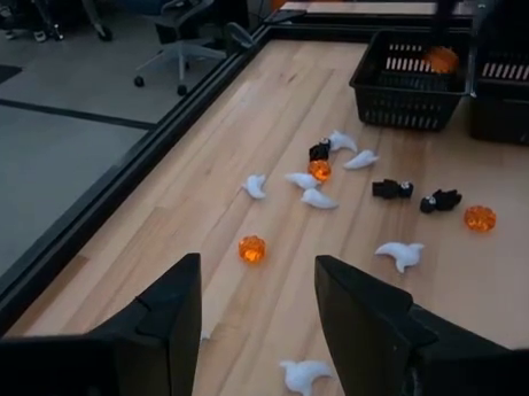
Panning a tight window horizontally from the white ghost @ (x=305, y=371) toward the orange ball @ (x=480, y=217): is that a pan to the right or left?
right
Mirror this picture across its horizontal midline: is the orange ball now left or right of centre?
right
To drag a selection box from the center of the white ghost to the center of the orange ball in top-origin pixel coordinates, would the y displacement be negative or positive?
negative
